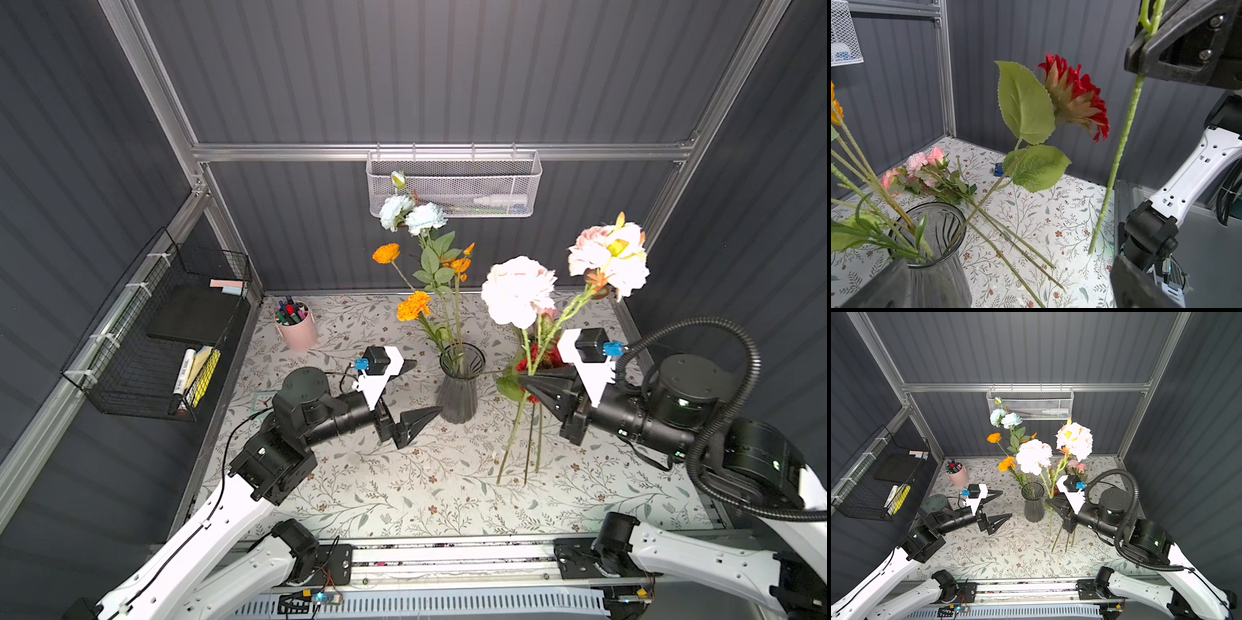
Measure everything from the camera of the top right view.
The left/right gap between the gripper fingers and the leaning red bloom @ <1074, 99> measures 6 centimetres right.
In the camera picture, the vertical way to aim at the leaning red bloom @ <1074, 99> is up.
